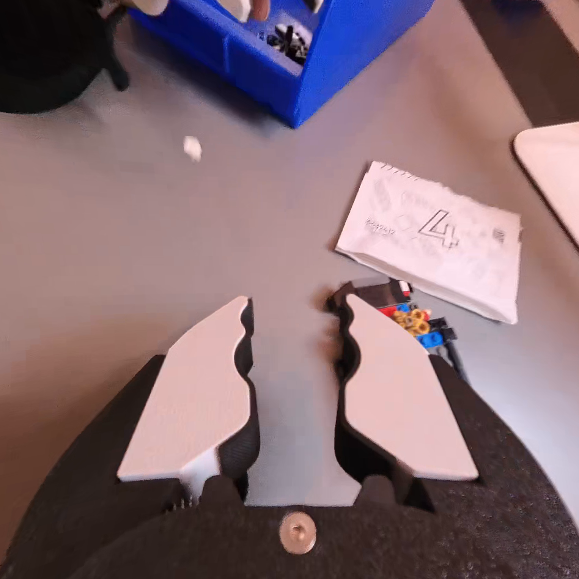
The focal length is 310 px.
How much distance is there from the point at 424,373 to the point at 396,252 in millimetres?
152

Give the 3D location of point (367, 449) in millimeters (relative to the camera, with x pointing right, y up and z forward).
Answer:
(17, -36, 64)

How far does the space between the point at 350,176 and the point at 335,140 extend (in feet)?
0.124

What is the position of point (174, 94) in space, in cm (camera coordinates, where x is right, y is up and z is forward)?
(-9.3, 15.5, 26.9)

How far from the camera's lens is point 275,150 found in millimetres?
259

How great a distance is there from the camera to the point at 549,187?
281mm

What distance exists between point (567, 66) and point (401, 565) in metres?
0.547

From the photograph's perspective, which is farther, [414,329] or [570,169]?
[570,169]

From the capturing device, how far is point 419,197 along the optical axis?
25.3cm

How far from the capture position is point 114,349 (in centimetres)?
17.7

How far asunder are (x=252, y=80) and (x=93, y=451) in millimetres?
265

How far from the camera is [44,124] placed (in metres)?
0.237

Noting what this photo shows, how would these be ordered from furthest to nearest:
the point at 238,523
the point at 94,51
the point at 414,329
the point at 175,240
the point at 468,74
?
the point at 468,74 → the point at 94,51 → the point at 175,240 → the point at 414,329 → the point at 238,523

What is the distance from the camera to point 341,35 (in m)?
0.223

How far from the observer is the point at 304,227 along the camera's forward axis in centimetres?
23.2

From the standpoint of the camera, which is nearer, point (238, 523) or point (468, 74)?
point (238, 523)

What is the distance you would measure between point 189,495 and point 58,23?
0.343m

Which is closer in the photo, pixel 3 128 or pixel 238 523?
pixel 238 523

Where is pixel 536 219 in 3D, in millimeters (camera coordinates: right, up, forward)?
(216, 59, 268)

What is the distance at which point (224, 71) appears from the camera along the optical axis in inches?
10.08

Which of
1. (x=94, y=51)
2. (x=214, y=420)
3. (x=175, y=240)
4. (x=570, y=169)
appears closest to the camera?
(x=214, y=420)

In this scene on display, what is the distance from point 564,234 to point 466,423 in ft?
0.951

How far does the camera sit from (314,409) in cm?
17.6
